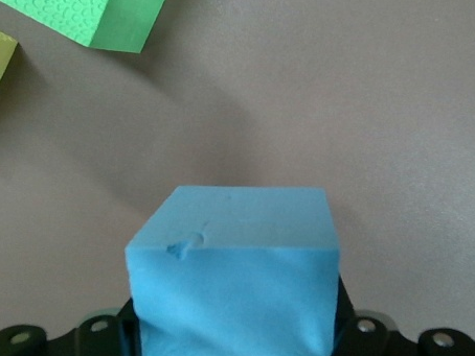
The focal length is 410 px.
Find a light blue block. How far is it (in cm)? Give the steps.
Pixel: (232, 266)
Edge pixels: (132, 290), (337, 290)
Size in the image = 337 - 132 = 205 px
Real size ≈ 5.8 cm
Distance = focal length × real size / size in the image = 410 × 5.8 / 205 = 11.6 cm
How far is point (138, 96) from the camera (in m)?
0.23
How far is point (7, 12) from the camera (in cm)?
21.8
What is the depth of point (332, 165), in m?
0.23
